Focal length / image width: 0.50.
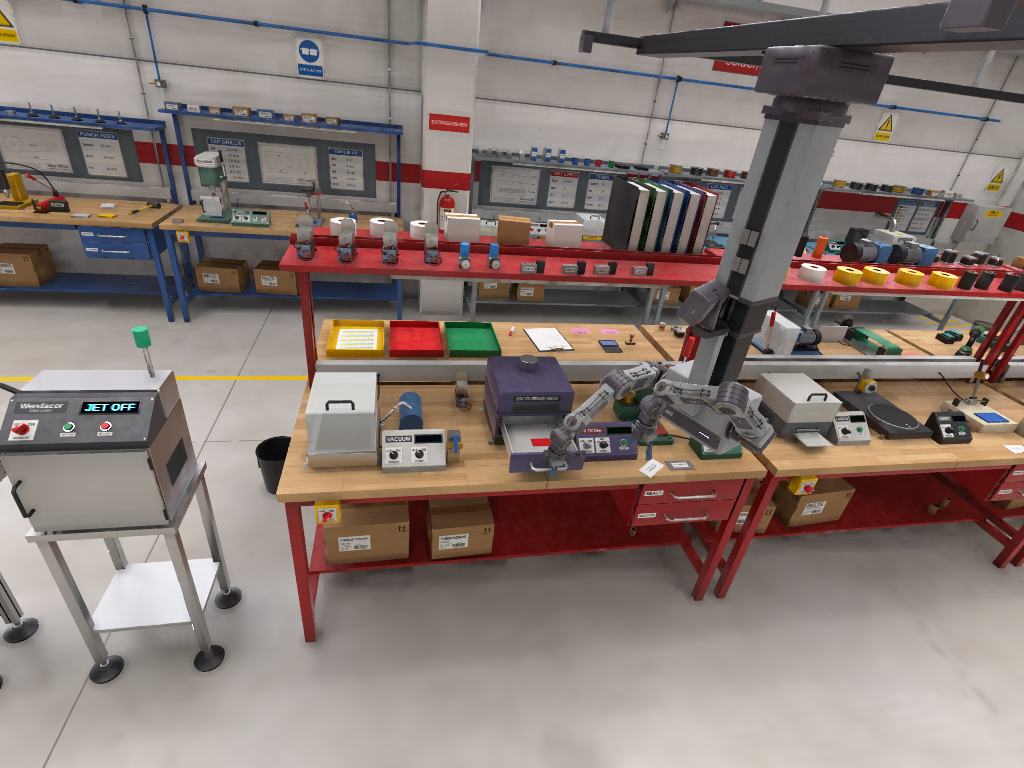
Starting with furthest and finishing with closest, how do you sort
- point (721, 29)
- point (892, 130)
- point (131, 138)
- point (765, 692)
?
point (892, 130) → point (131, 138) → point (765, 692) → point (721, 29)

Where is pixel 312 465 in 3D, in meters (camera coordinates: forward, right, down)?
(1.977, -0.751, 0.307)

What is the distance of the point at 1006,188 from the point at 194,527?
933.7cm

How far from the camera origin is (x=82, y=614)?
6.387 ft

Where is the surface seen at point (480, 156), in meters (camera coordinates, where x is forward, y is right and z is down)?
(5.045, -0.303, -2.187)

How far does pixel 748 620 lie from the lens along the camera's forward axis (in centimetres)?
268.0

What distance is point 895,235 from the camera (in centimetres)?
610.2

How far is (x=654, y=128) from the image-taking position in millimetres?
5467

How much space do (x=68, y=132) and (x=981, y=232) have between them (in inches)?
397.27

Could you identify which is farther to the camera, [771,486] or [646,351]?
[646,351]

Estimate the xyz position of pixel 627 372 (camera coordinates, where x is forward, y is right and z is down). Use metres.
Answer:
(1.872, 0.412, -0.041)

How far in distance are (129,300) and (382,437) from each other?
458.5cm

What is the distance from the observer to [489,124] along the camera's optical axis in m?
5.151

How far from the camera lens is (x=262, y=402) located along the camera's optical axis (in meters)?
3.880

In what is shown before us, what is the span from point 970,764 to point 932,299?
7.102m

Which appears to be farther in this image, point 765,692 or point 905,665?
point 905,665

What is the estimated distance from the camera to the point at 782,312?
6.840 metres

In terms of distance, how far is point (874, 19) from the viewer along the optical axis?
117.1cm

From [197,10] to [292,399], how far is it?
3.330 m

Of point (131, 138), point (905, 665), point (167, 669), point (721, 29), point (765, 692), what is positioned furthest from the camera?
point (131, 138)

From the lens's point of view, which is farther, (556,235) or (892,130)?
(892,130)

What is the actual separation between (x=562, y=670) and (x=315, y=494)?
53.73 inches

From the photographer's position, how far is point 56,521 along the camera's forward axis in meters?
1.723
